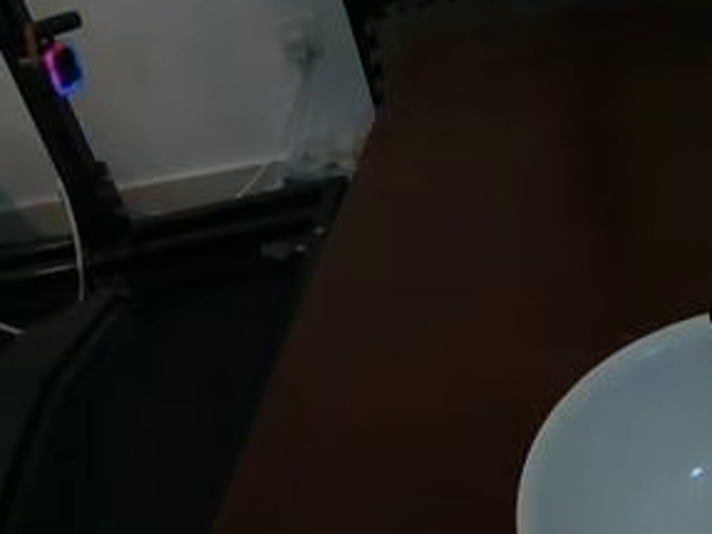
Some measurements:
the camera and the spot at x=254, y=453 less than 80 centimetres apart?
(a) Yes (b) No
(a)
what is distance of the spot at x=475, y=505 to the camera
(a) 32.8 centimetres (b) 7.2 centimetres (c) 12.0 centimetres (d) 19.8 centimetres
(a)
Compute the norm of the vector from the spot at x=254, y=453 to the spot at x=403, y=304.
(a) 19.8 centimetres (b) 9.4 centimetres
(b)
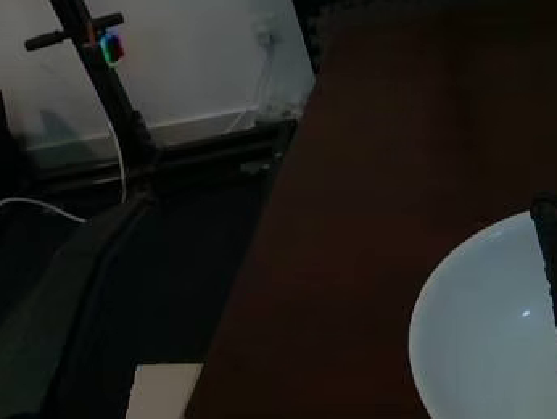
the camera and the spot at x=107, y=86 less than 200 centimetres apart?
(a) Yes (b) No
(a)
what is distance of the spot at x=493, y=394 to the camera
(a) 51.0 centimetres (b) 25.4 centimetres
(b)
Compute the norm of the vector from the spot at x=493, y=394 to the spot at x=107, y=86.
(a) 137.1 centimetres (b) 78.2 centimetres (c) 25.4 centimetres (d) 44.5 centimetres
(a)
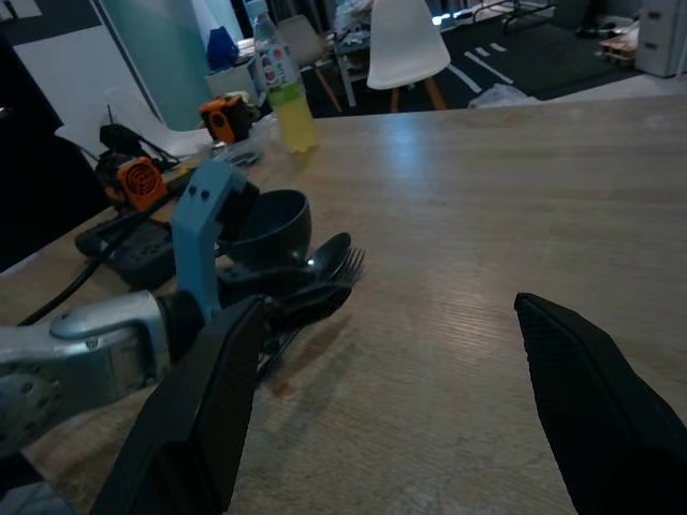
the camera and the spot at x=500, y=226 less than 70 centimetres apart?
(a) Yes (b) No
(a)
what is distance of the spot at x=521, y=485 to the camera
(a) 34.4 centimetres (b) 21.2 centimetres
(b)
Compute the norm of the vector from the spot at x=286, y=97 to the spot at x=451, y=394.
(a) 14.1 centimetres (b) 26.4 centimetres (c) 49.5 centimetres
(c)
